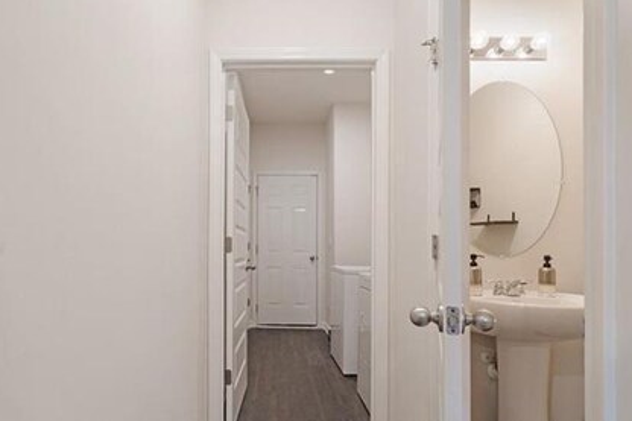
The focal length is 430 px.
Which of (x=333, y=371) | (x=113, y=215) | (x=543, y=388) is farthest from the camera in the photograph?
(x=333, y=371)

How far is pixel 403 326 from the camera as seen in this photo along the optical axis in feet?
6.84

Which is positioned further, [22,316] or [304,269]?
[304,269]

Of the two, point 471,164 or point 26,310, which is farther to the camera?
point 471,164

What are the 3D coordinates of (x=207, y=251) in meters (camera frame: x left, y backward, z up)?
(0.58, -2.20, -0.22)

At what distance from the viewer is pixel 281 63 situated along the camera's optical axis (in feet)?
7.63

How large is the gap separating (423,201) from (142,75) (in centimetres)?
119

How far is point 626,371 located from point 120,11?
57.0 inches

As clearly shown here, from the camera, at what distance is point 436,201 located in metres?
1.72

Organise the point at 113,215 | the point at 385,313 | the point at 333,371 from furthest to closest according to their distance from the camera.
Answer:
the point at 333,371 → the point at 385,313 → the point at 113,215

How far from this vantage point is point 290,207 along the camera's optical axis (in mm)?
5838

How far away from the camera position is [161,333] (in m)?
1.36

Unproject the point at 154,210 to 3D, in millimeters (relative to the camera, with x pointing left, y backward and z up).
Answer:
(529, -1335, -3)

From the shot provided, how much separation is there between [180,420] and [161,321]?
1.59 ft

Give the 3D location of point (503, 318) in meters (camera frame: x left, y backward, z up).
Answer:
(-0.73, -1.75, -0.44)

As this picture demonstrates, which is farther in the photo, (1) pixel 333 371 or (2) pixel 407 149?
(1) pixel 333 371

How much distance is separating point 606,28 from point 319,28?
1.57m

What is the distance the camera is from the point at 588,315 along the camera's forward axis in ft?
3.50

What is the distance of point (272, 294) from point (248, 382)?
8.03ft

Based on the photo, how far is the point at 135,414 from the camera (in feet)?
3.52

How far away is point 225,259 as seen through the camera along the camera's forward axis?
2.28 meters

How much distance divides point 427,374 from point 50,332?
1.45 meters

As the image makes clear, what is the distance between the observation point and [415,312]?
1173 millimetres
